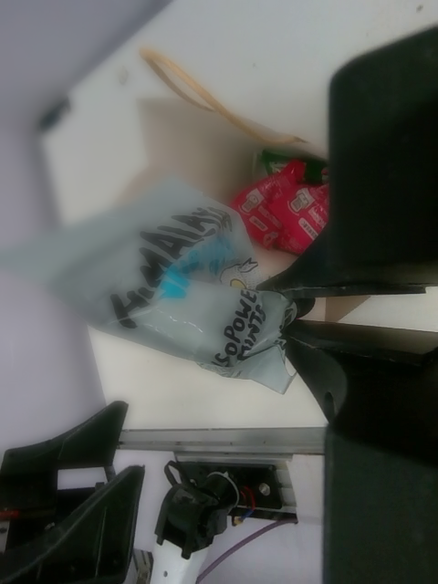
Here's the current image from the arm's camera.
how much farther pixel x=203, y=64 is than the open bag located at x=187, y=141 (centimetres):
22
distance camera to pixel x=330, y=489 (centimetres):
3
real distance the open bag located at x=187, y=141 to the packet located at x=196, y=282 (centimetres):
26
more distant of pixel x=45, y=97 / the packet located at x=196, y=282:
pixel x=45, y=97
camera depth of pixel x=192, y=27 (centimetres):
55
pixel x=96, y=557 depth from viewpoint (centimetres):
26
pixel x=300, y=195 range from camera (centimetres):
38
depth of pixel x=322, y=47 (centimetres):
46
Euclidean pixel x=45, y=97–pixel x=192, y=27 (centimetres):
36
